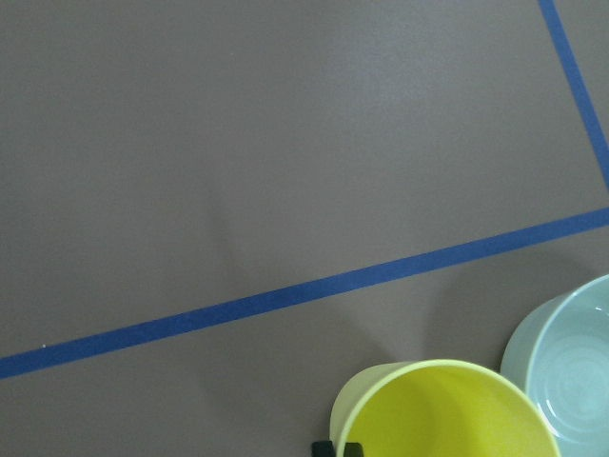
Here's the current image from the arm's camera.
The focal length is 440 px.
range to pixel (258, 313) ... 23 centimeters
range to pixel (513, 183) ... 25 centimeters
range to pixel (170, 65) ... 24 centimeters
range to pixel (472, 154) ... 25 centimeters
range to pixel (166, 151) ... 24 centimeters
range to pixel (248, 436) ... 22 centimeters
